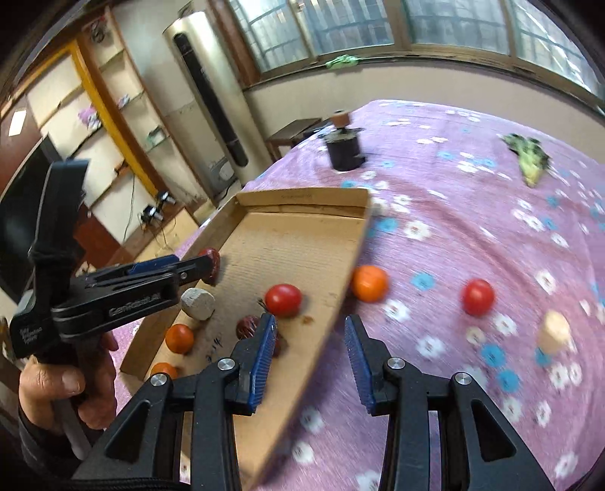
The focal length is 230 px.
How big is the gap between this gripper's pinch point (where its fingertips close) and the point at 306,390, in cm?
7.5

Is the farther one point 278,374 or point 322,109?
point 322,109

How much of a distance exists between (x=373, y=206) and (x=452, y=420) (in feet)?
0.806

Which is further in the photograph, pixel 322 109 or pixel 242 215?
pixel 322 109

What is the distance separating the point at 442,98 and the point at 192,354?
4.540 feet

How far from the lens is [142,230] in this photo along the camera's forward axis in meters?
1.544

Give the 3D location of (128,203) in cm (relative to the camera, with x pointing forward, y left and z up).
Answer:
(150.1, 152.8, 48.0)

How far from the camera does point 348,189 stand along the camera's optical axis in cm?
24.5

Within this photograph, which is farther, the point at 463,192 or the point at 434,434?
the point at 463,192

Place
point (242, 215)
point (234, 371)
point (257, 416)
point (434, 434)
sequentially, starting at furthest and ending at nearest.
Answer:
point (242, 215)
point (257, 416)
point (434, 434)
point (234, 371)

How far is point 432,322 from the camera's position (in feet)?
0.551

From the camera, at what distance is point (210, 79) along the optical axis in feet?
4.057

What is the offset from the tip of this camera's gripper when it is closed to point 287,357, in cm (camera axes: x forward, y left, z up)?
(5.7, 1.9, -4.6)

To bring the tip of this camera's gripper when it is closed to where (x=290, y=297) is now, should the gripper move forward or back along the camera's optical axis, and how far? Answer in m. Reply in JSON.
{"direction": "forward", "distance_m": 0.070}

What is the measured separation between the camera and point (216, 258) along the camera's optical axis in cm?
27.1

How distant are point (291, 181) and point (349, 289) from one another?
0.735ft

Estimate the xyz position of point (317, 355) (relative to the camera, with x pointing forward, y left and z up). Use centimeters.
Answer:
(14.8, -0.6, -6.4)

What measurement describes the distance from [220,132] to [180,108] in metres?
0.499

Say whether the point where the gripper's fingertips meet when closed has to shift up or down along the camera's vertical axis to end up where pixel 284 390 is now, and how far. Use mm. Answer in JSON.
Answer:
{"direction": "down", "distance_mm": 70}

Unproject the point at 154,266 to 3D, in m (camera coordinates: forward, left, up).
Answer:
(0.188, 0.148, -0.006)

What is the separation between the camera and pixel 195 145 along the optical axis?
5.729 ft

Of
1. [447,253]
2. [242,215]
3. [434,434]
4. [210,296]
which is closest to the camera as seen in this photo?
[434,434]

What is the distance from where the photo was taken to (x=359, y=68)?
0.981m

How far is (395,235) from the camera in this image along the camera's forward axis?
23.8 cm

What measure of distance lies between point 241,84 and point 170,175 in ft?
3.295

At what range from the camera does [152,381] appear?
61 mm

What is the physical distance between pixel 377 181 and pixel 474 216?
0.469 feet
